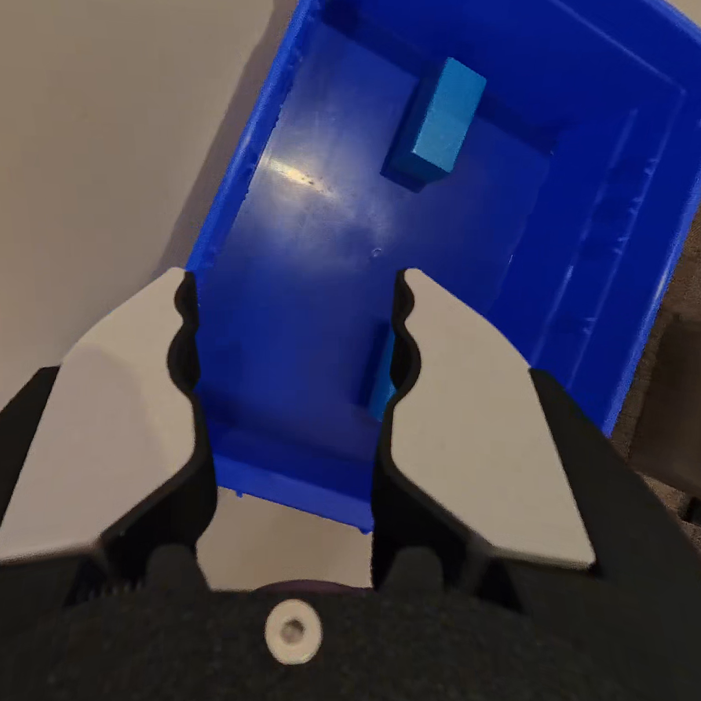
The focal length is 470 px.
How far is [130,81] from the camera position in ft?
0.762

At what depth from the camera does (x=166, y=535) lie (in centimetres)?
6.9

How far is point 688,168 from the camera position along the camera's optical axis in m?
0.249

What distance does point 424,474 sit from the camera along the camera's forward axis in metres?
0.074

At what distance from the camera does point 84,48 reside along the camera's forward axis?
0.222 metres

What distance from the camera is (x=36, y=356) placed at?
0.238 meters

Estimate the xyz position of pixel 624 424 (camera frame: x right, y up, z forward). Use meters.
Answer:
(0.707, -0.184, 1.344)

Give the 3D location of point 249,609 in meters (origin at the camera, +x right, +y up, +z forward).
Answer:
(-0.011, -0.028, 0.053)

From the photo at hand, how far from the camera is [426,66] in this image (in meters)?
0.288

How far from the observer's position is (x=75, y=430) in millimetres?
74

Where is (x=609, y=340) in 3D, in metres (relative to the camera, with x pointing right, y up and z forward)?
(0.130, 0.007, 0.256)

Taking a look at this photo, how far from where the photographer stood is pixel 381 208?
29.4 centimetres

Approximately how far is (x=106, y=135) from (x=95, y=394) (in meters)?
0.217

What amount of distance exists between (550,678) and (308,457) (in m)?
0.247
